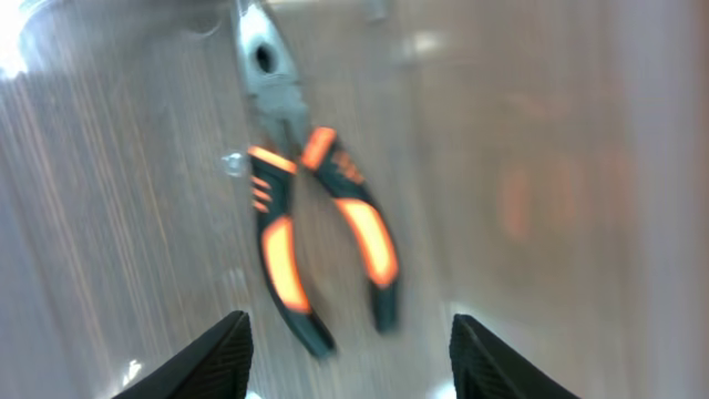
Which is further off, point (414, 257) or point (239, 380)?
Point (414, 257).

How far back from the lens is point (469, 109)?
161 millimeters.

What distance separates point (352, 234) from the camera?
159 millimeters.

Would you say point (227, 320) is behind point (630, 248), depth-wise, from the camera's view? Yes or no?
No.

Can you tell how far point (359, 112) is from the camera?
153 millimeters.

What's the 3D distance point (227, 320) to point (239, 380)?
15 millimeters.

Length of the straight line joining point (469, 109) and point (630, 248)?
115 millimeters.

